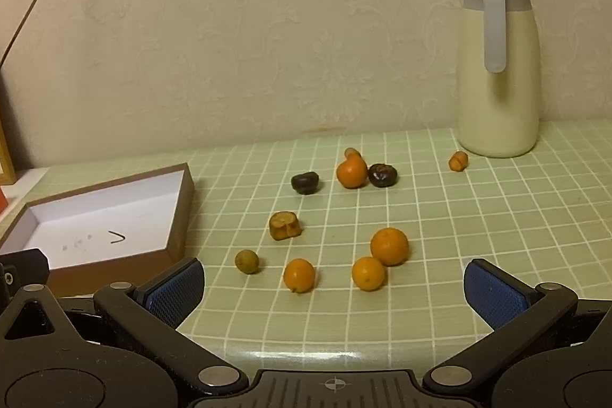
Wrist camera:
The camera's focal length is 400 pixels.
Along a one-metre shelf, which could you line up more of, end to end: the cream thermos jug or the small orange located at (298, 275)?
the small orange
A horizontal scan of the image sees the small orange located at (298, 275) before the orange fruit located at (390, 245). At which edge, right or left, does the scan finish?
right
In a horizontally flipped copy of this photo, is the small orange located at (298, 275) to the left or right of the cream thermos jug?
right
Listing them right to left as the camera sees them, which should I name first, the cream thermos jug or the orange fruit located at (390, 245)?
the cream thermos jug
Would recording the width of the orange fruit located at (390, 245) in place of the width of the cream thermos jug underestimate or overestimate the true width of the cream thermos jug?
underestimate
